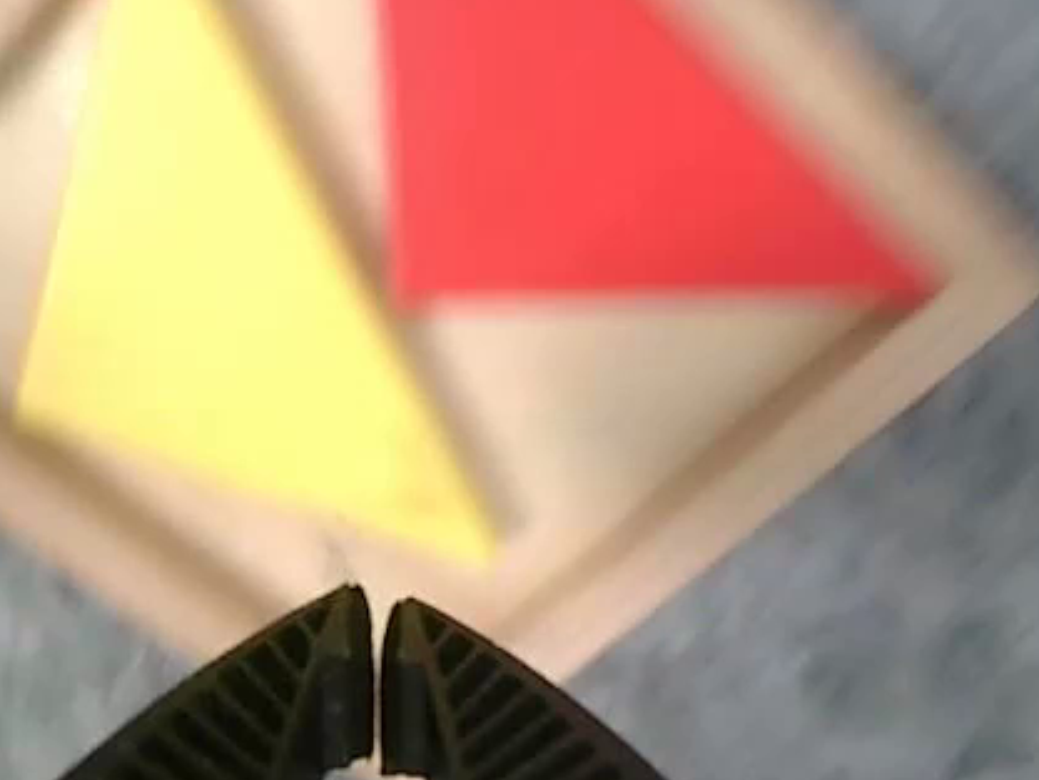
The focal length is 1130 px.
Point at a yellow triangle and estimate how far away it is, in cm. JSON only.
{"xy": [225, 275], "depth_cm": 15.2}
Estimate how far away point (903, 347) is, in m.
0.151
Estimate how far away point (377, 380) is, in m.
0.158
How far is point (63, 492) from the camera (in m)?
0.168
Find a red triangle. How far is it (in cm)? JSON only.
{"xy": [586, 100], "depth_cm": 14.3}
